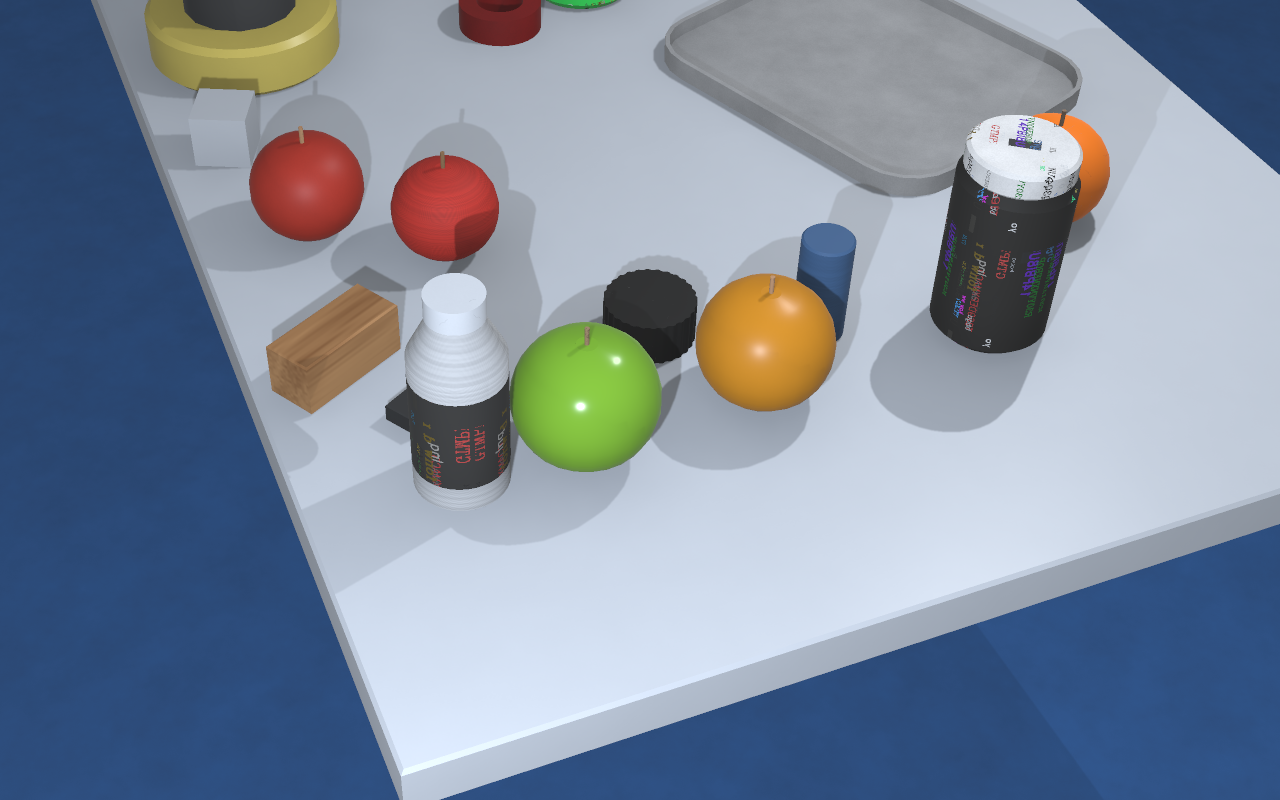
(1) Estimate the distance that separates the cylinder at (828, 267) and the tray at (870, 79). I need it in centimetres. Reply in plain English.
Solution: The direct distance between the cylinder at (828, 267) and the tray at (870, 79) works out to 28.3cm.
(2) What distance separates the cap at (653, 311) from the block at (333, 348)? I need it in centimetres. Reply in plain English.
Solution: The direct distance between the cap at (653, 311) and the block at (333, 348) works out to 17.3cm.
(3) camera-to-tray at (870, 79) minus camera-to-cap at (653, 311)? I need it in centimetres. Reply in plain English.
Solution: Relative to the camera, the tray at (870, 79) is deeper than the cap at (653, 311) by 22.2cm.
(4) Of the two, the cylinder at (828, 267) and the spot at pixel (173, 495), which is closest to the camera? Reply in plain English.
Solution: Between the cylinder at (828, 267) and the spot at pixel (173, 495), the one closer to the camera is the cylinder at (828, 267).
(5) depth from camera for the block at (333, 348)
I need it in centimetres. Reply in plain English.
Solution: The range from the camera to the block at (333, 348) is 91.4cm.
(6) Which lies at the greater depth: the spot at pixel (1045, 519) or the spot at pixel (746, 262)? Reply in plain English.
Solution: Measured from the camera, the farther of the spot at pixel (1045, 519) and the spot at pixel (746, 262) is the spot at pixel (746, 262).
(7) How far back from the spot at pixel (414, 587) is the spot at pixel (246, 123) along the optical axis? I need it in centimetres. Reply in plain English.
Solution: With the spot at pixel (414, 587) set to zero depth, the spot at pixel (246, 123) sits at 22.8cm.
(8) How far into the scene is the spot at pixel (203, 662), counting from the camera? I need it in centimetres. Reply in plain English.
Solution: The distance from the camera to the spot at pixel (203, 662) is 176.4cm.
